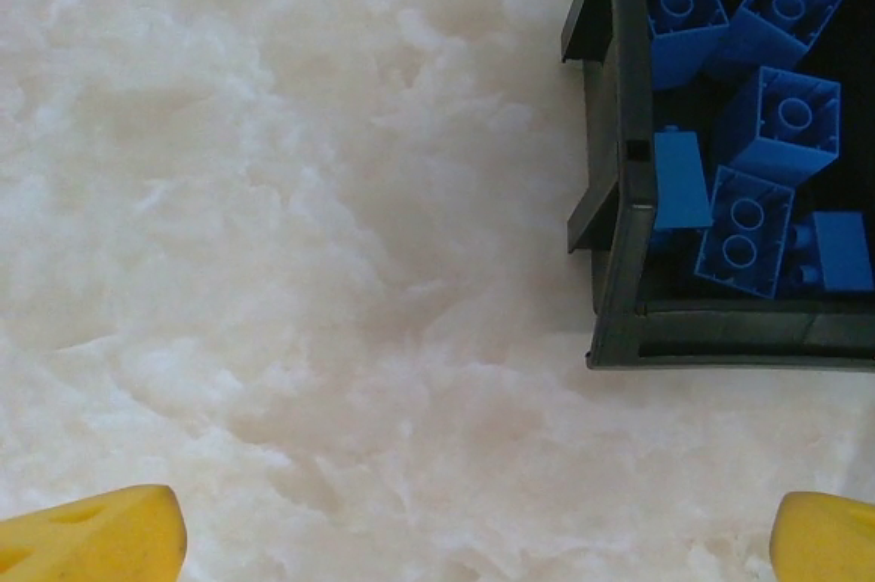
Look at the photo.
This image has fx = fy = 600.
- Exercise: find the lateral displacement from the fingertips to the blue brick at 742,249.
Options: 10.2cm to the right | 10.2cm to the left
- 10.2cm to the right
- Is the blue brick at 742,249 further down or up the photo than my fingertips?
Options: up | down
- up
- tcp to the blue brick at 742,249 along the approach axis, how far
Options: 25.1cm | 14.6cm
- 14.6cm
